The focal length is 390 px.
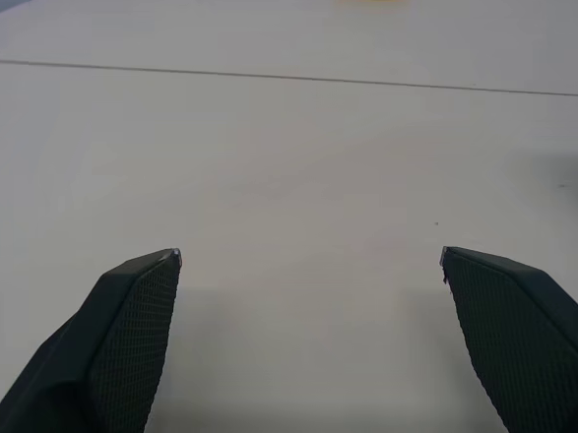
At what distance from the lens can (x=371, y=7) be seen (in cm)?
39.8

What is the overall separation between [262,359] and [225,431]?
0.02 m

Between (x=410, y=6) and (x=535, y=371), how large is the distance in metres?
0.44

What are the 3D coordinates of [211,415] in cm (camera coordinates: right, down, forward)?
(-1.7, 4.5, 8.5)

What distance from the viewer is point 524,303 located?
7.0 cm

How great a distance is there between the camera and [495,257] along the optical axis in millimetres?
91

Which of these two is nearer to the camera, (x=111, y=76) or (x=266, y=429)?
(x=266, y=429)

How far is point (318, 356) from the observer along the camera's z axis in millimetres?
101

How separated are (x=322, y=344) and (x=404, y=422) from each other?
0.03 m

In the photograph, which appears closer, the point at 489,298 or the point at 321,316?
the point at 489,298

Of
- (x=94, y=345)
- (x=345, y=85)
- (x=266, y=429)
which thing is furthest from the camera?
(x=345, y=85)

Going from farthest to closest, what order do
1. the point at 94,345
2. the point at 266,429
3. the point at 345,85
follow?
the point at 345,85 → the point at 266,429 → the point at 94,345

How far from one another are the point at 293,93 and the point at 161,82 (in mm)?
80

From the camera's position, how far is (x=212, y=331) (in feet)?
0.34

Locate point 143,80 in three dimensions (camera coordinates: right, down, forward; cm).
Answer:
(-8.8, -8.3, 23.4)

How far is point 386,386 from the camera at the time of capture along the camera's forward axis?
9.3 centimetres

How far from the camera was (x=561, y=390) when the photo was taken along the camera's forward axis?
0.200 ft

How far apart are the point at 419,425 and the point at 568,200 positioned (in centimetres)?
12.2

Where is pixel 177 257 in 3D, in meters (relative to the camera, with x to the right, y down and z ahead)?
(-0.028, 0.010, 0.097)

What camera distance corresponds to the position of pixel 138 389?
0.07 m

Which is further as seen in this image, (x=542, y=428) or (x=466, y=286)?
(x=466, y=286)

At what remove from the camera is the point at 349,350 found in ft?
0.34
